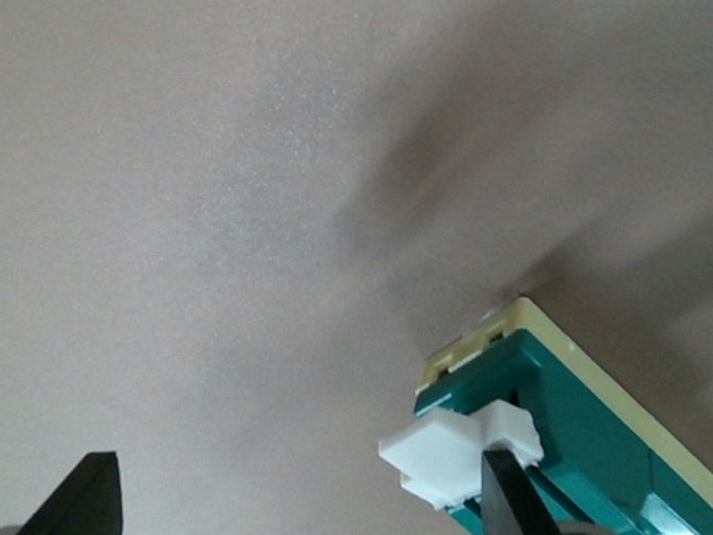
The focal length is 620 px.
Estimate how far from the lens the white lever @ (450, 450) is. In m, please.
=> 0.155 m
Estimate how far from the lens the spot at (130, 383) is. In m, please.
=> 0.258 m
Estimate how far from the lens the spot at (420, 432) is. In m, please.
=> 0.155 m
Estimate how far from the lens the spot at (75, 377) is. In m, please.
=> 0.267 m
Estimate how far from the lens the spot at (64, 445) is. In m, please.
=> 0.298 m
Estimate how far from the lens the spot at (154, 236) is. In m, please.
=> 0.212 m
